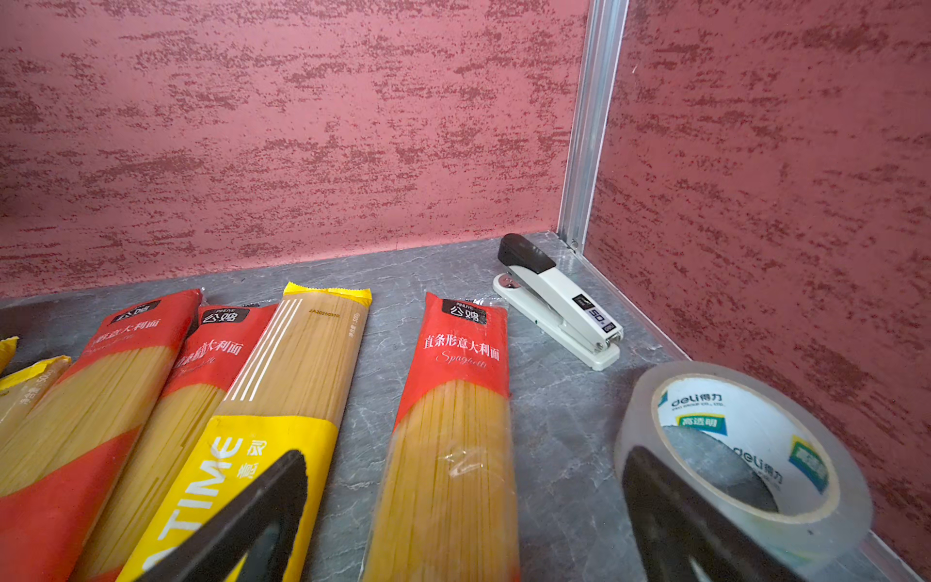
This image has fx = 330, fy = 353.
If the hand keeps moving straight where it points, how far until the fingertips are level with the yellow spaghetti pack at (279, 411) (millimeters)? 102 mm
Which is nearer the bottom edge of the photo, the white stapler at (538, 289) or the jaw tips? the jaw tips
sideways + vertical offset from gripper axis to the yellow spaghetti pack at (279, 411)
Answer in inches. left: 5 in and down: 3 in
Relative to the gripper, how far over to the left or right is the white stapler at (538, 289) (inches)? right: 3 in
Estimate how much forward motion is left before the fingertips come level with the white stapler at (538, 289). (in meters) 0.21 m
